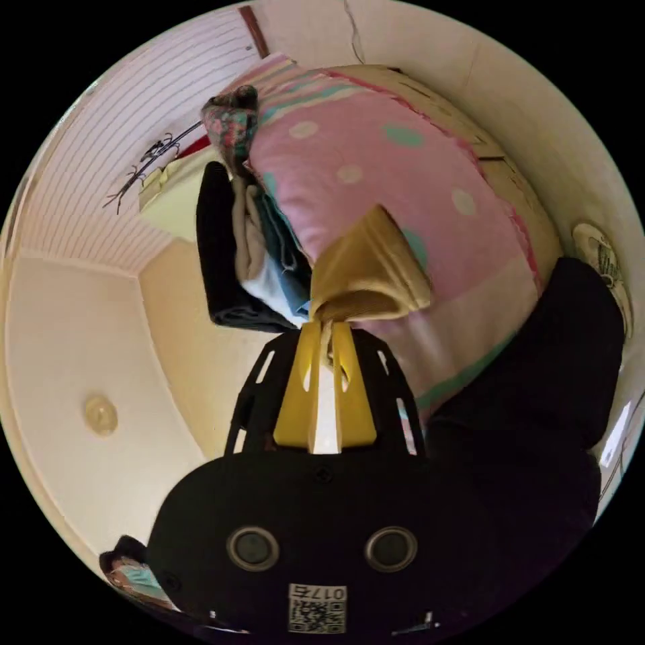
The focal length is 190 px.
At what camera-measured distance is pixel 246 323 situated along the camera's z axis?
0.385m

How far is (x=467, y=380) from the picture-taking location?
0.894ft

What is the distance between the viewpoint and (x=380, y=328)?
29.8 centimetres

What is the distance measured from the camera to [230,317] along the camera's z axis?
0.347 m

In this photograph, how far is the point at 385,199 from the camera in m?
0.269

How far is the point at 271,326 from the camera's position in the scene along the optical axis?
0.439 metres
